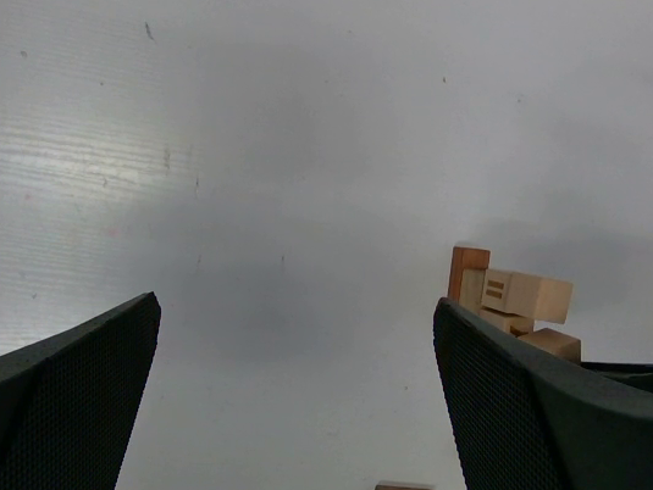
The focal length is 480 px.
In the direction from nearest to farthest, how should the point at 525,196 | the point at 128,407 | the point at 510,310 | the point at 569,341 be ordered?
1. the point at 128,407
2. the point at 569,341
3. the point at 510,310
4. the point at 525,196

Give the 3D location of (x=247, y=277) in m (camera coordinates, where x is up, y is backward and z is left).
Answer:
(-0.025, -0.366, 0.061)

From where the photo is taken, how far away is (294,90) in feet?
1.197

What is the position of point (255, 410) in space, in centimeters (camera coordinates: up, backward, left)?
(-13.2, -37.8, 5.6)

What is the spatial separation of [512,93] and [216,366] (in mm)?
349

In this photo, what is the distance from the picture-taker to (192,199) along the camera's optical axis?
0.346 meters

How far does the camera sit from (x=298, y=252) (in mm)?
378

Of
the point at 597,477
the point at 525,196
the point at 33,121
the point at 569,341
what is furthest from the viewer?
the point at 525,196

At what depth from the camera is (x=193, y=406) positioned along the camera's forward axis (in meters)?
0.360

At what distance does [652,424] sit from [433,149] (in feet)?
1.240

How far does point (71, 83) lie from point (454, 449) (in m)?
0.441

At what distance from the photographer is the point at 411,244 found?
1.356ft

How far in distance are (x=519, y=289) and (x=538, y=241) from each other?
0.424 ft

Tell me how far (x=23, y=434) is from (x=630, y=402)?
97mm

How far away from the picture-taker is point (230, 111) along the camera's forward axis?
35.0cm

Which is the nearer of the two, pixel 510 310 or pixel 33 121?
pixel 33 121

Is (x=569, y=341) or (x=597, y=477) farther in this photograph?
(x=569, y=341)

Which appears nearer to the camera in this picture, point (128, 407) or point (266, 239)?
point (128, 407)

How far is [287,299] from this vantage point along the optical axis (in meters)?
0.379

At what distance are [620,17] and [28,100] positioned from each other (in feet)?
1.723

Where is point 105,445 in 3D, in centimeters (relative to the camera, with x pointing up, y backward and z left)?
(-4.8, -11.1, 5.3)

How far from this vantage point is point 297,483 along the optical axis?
39.7 centimetres

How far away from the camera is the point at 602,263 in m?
0.493
